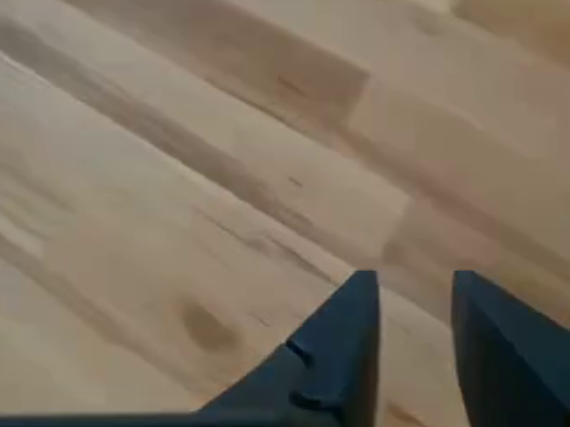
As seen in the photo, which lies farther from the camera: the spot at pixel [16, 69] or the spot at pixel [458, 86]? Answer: spot at pixel [16, 69]
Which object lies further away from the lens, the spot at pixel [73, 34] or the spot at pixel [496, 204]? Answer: spot at pixel [73, 34]
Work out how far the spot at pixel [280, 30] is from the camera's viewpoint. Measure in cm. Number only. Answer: 30.2
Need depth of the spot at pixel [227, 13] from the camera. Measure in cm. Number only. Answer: 31.4
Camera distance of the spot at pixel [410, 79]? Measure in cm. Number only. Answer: 27.6
